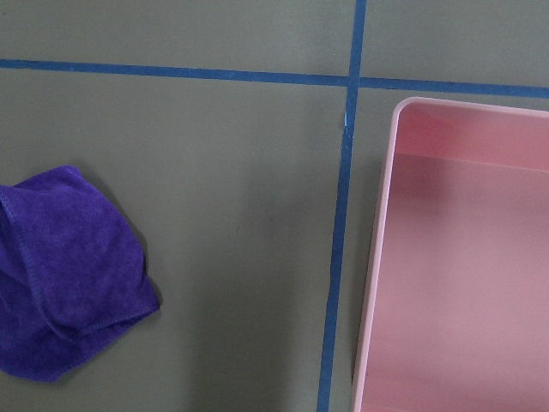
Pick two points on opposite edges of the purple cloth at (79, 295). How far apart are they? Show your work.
Real size ≈ 18.0 cm
Edge pixels: (79, 172), (79, 365)
Size in pixels = 365 - 172 = 193 px
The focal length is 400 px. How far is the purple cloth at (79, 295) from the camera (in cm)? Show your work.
Depth = focal length * real size / size in pixels = 400 * 18.0 / 193 = 37.3 cm
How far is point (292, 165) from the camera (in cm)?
37.4
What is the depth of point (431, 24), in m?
0.376
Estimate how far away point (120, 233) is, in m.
0.374
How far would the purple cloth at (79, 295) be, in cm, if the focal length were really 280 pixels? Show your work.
Depth = focal length * real size / size in pixels = 280 * 18.0 / 193 = 26.1 cm
